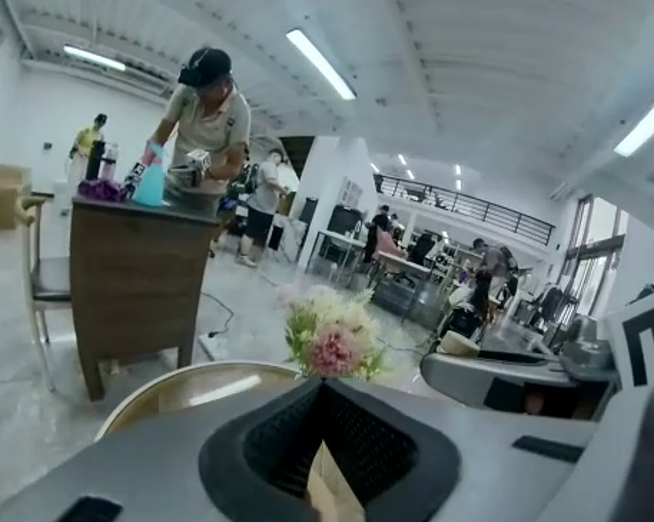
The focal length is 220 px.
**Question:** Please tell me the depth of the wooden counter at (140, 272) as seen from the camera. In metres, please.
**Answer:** 0.55 m

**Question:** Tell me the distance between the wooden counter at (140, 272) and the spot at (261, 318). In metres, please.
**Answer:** 1.11 m

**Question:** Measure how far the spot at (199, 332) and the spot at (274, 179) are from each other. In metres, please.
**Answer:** 2.03 m

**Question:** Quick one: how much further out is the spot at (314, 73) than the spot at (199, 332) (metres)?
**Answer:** 1.27 m

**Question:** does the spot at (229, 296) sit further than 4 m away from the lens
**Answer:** No

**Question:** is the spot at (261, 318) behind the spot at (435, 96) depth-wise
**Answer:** No

